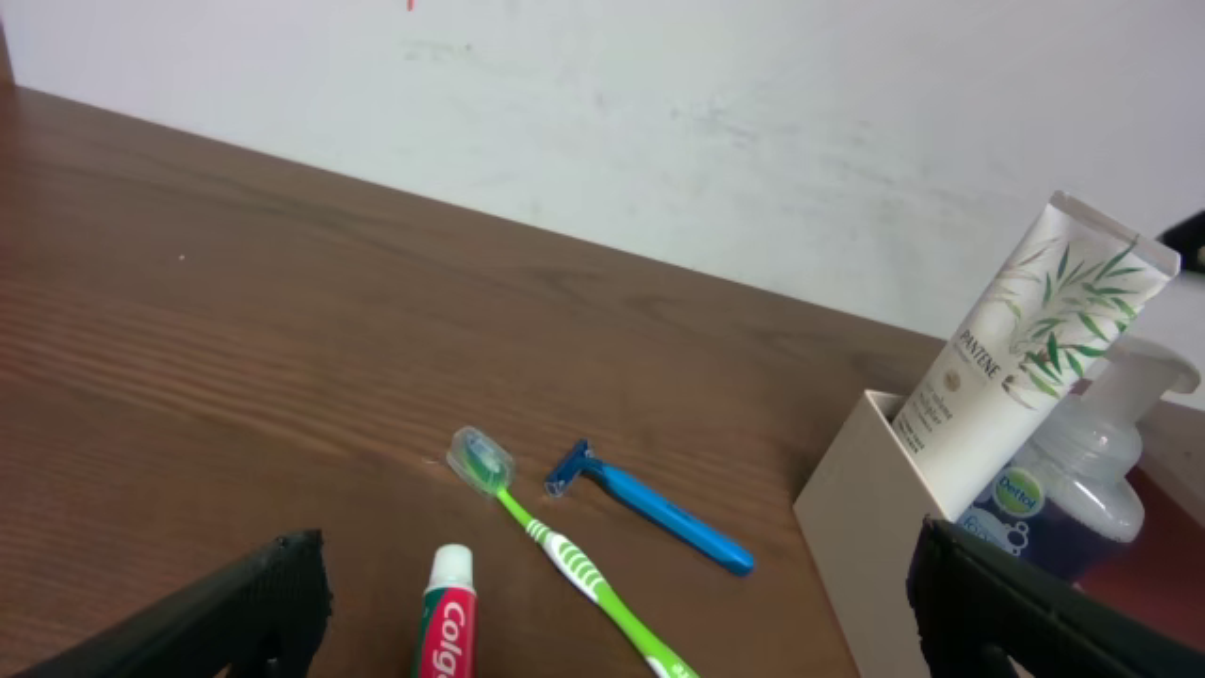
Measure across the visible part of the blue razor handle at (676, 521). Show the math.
True span ≈ 9.9 cm
Edges: (589, 465), (751, 569)
Span in pixels = √((751 − 589)² + (569 − 465)²) = 193 px
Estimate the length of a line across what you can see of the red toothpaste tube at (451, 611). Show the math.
True span ≈ 1.9 cm
Edges: (425, 610), (475, 612)
Span in pixels = √((475 − 425)² + (612 − 610)²) = 50 px
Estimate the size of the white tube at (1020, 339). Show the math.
True span ≈ 12.6 cm
Edges: (915, 458), (1122, 226)
Span in pixels = √((1122 − 915)² + (458 − 226)²) = 311 px
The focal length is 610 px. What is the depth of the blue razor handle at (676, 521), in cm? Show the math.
Depth = focal length × true span ÷ span in pixels = 610 × 9.9 ÷ 193 = 31.3 cm
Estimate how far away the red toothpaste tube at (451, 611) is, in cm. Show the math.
Depth = focal length × true span ÷ span in pixels = 610 × 1.9 ÷ 50 = 23.2 cm
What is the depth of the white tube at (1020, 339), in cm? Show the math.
Depth = focal length × true span ÷ span in pixels = 610 × 12.6 ÷ 311 = 24.7 cm
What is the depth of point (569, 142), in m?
0.569
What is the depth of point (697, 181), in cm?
58.1
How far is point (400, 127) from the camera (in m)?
0.570
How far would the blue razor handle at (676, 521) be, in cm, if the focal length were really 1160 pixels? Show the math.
Depth = focal length × true span ÷ span in pixels = 1160 × 9.9 ÷ 193 = 59.5 cm
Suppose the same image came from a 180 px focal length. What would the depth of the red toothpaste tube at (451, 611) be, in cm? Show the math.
Depth = focal length × true span ÷ span in pixels = 180 × 1.9 ÷ 50 = 6.8 cm
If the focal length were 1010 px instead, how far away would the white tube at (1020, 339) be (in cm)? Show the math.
Depth = focal length × true span ÷ span in pixels = 1010 × 12.6 ÷ 311 = 40.9 cm
